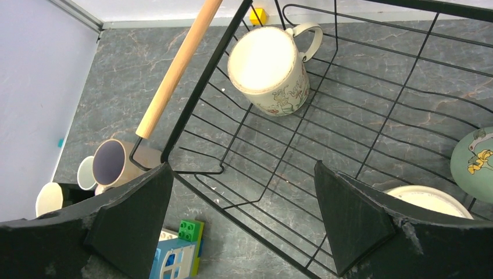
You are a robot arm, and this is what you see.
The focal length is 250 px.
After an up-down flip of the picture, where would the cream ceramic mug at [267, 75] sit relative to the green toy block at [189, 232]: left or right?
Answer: right
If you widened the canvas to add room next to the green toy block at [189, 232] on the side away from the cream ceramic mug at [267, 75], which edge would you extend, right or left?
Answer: left
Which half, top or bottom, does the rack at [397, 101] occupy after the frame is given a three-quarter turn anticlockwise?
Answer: bottom
